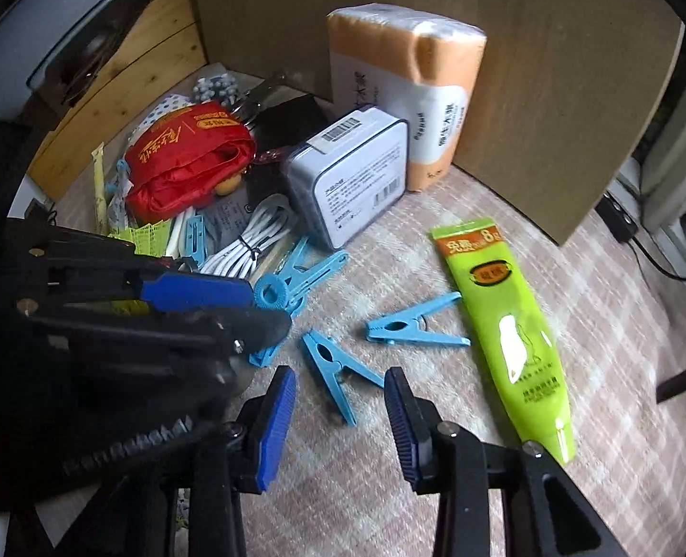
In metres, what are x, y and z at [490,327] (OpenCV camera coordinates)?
(0.075, 0.024, 0.134)

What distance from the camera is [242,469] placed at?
61 mm

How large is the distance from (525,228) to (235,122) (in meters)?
0.225

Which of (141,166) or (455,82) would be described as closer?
(455,82)

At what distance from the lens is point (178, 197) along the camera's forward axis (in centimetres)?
17.1

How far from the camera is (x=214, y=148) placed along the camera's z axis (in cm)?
17.7

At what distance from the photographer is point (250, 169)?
19.8cm

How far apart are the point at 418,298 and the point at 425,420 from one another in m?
0.085

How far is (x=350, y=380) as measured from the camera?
14.6 centimetres

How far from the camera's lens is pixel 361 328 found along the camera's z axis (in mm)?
156

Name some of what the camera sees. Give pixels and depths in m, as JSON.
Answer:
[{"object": "green tube", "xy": [510, 333], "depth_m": 0.131}]

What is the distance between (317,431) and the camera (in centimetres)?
13.7

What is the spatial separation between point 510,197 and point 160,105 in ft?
1.307

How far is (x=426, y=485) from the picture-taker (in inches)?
2.46

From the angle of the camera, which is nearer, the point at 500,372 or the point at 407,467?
the point at 407,467

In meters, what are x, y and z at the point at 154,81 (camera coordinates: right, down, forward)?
(-0.313, -0.342, 0.335)

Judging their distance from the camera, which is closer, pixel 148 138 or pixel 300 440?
pixel 300 440

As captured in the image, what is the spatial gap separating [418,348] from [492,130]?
13.2 centimetres
